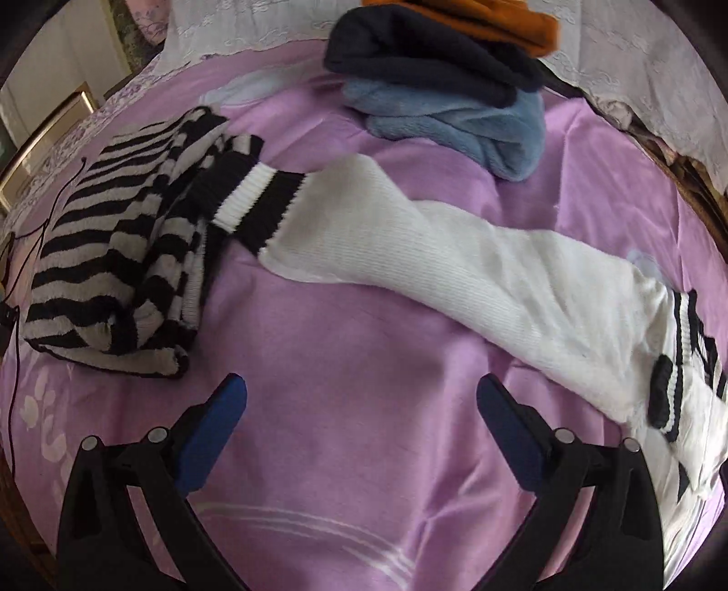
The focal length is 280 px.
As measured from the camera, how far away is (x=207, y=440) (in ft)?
0.237

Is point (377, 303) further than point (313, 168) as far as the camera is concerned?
No

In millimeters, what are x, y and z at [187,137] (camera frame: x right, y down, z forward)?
(-120, -112, 142)

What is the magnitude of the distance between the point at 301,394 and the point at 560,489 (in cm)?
11.4

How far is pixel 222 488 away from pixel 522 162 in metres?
0.304

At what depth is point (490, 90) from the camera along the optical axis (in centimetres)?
14.9

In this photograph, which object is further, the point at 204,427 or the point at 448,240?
the point at 448,240

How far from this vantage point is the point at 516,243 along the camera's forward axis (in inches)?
6.57

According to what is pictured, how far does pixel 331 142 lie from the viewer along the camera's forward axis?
211mm

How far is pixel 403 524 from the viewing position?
0.325 feet

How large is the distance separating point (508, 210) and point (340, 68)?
17.6cm

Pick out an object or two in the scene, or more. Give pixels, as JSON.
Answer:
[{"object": "black-and-white striped garment", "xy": [114, 255]}]

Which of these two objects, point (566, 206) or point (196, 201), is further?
point (566, 206)

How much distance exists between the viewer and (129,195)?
0.443ft

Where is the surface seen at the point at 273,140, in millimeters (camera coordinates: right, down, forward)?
(-78, -143, 214)

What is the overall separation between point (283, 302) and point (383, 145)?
158 mm

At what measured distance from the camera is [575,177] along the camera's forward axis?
0.223 meters

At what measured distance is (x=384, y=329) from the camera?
141mm
